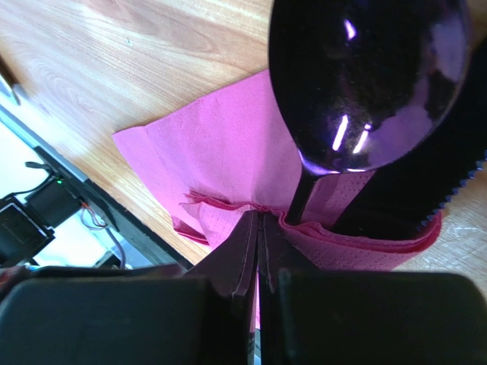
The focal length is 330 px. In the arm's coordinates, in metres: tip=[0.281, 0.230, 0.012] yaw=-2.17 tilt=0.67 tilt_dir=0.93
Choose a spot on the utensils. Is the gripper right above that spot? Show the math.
Utensils: at (366, 76)
Where the gripper would land: (262, 213)
Offset right in the image ≈ 0.035 m
Offset up in the image ≈ 0.088 m
Image right, in the arm's axes = (cos(yaw), sin(yaw)) = (cos(-2.17), sin(-2.17)) = (-0.564, -0.826)
Image up, in the arm's axes = (-sin(yaw), cos(yaw)) = (0.826, -0.564)
Move = offset right × image right + offset up × image up = 0.035 × (-0.564, -0.826) + 0.088 × (0.826, -0.564) = (0.053, -0.079) m
New position = tip + move = (0.281, 0.230) + (0.053, -0.079) = (0.334, 0.151) m
Distance to move = √(0.053² + (-0.079)²) = 0.095 m
Lined up (within 0.02 m)? 0.095 ≥ 0.02, so no
